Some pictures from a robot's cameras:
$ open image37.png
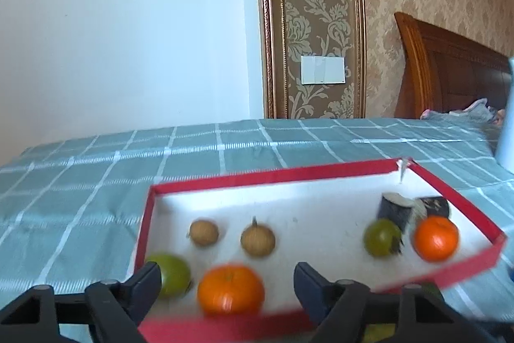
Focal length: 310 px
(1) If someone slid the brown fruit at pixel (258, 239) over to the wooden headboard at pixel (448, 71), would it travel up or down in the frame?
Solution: up
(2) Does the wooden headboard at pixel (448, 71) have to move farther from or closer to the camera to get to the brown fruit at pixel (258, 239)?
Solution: closer
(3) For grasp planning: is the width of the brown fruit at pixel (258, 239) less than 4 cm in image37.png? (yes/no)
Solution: yes
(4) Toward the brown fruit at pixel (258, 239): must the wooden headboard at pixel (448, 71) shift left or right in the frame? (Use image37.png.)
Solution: left
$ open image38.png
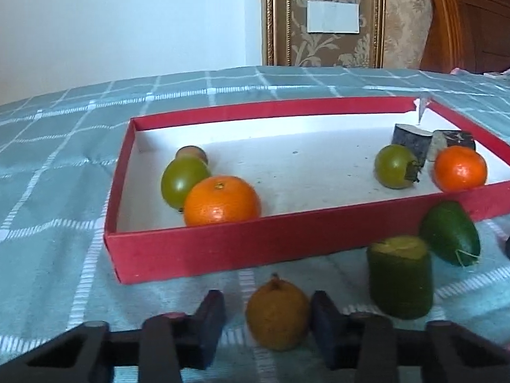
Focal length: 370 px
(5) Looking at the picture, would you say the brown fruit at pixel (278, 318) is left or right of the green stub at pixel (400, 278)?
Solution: left
